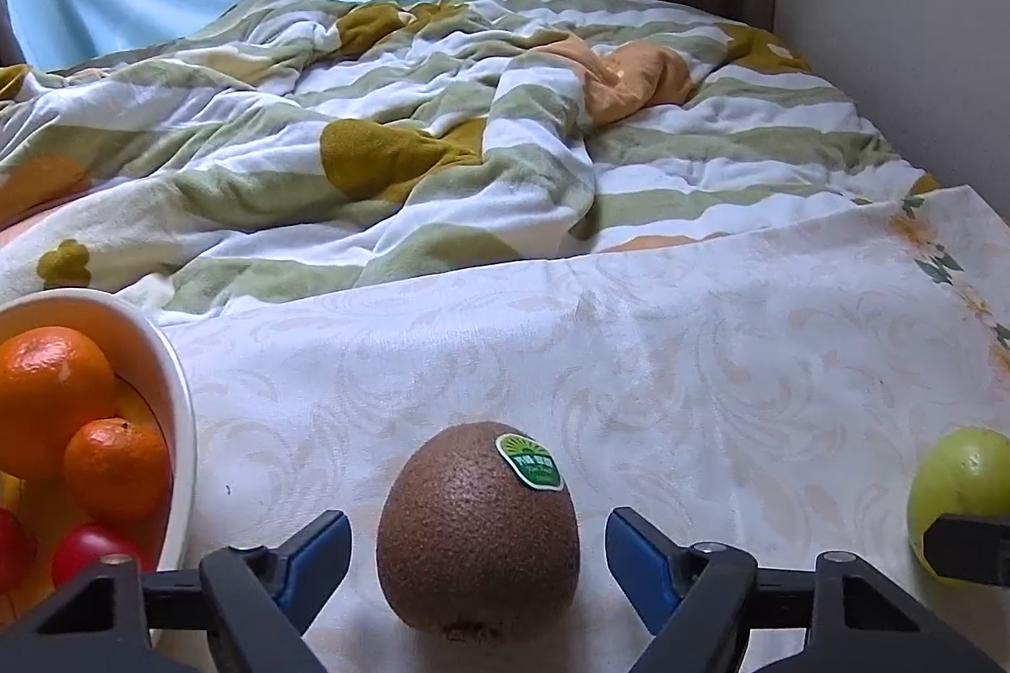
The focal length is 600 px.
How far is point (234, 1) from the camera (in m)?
1.02
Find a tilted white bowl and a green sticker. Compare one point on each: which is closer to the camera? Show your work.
Tilted white bowl: pixel (177, 404), depth ≈ 16.0 cm
Green sticker: pixel (530, 463), depth ≈ 14.0 cm
Compare the depths: 14.0 < 16.0
Closer to the camera: green sticker
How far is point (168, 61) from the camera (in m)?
0.64
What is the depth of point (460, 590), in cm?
12.4
